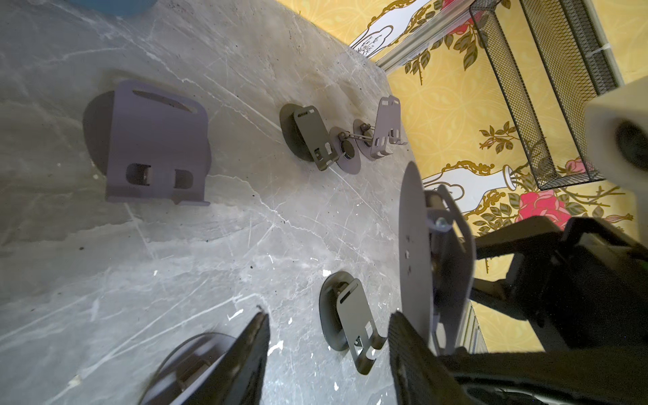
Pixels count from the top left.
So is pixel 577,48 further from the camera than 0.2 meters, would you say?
Yes

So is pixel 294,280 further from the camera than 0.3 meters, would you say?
No

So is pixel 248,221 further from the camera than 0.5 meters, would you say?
No

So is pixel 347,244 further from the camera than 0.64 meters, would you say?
No

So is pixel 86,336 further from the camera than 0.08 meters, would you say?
Yes

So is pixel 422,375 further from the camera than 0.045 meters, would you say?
Yes

